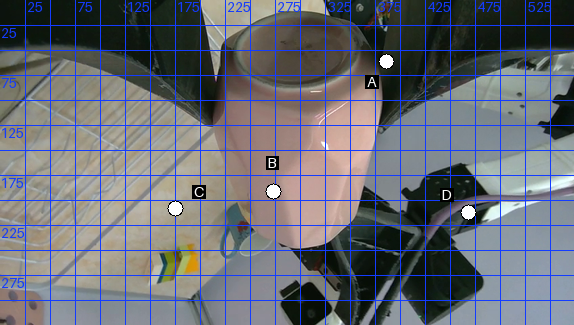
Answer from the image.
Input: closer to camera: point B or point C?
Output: That would be point B.
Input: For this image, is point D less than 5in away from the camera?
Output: no
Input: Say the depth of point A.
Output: About 4.7in from the camera.
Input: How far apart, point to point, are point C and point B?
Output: Best guess: 20.2in.
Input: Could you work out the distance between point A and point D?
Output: Around 10.5in.
